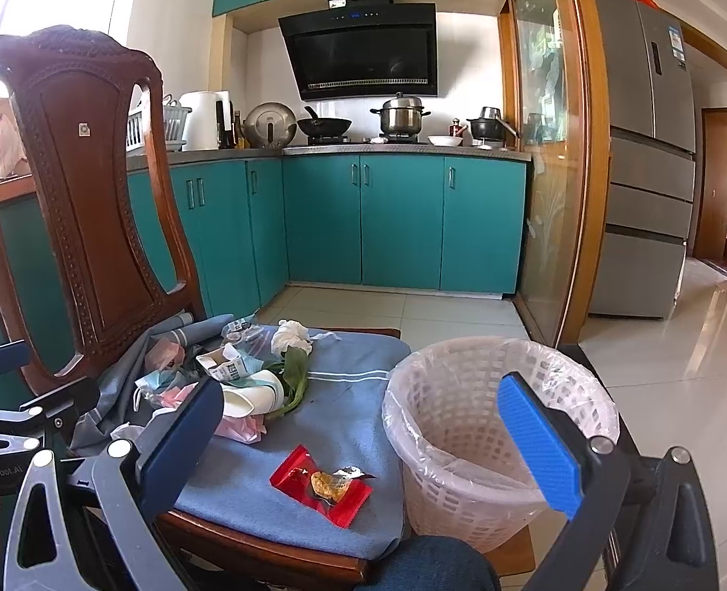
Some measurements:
Q1. Please tell me the depth of pixel column 123, row 418 as seen from the camera.
A1. It's about 330 millimeters away.

Q2. Please tell me the depth of pixel column 417, row 261 as seen from the camera.
A2. It's about 1724 millimeters away.

Q3. Please tell me the depth of pixel column 255, row 247 as seen from the camera.
A3. It's about 1463 millimeters away.

Q4. Please tell me the depth of pixel column 164, row 61 as seen from the camera.
A4. It's about 1163 millimeters away.

Q5. Please tell me the depth of pixel column 563, row 304 as seen from the camera.
A5. It's about 1037 millimeters away.

Q6. Please tell me the depth of pixel column 599, row 214 as seen from the camera.
A6. It's about 1031 millimeters away.

Q7. Camera-to-pixel column 414, row 244 range?
A7. The depth is 1687 millimeters.

Q8. How much is the distance from pixel column 417, row 261 to pixel column 255, row 247?
A8. roughly 832 millimeters

